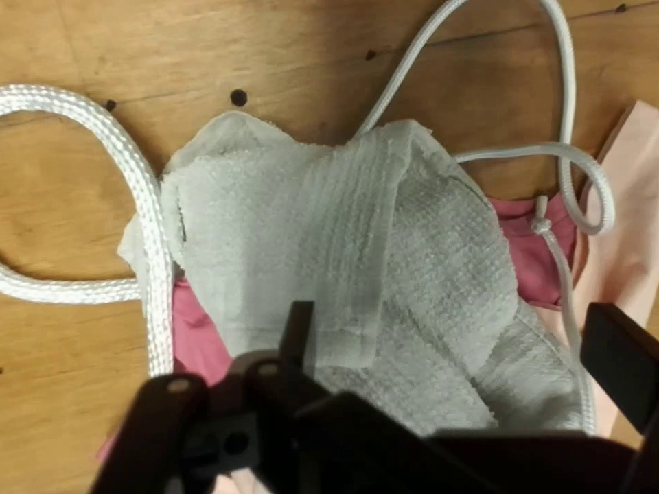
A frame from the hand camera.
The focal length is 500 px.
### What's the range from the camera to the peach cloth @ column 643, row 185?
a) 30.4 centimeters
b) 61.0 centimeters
a) 30.4 centimeters

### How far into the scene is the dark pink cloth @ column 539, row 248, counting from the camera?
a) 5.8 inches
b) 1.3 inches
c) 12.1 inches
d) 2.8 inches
c) 12.1 inches

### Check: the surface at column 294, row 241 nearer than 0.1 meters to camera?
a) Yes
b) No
b) No

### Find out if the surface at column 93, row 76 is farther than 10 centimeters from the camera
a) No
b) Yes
b) Yes

